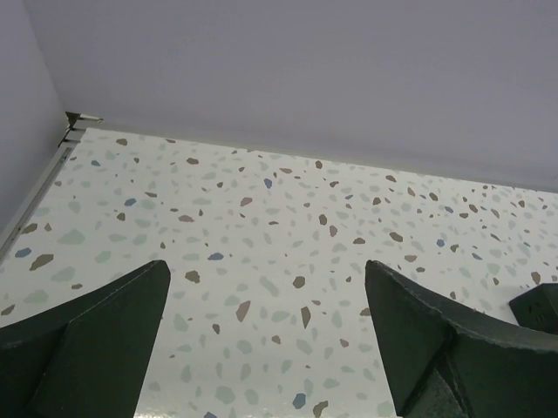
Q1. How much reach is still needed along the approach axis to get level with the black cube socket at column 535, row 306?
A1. Looks like 10.8 cm.

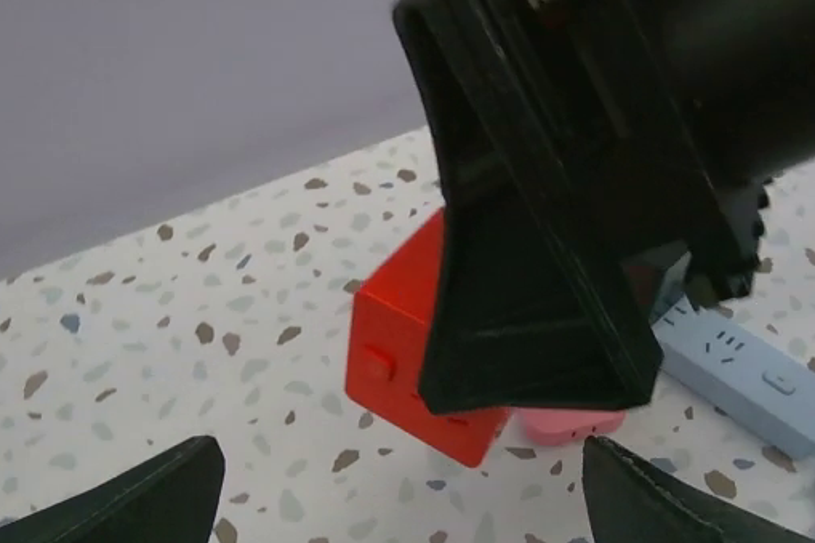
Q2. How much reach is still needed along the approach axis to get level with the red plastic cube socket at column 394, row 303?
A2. Looks like 5.8 cm.

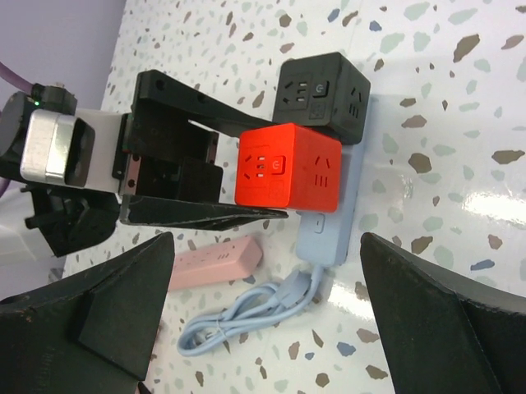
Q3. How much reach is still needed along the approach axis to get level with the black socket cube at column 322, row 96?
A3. Looks like 14.0 cm.

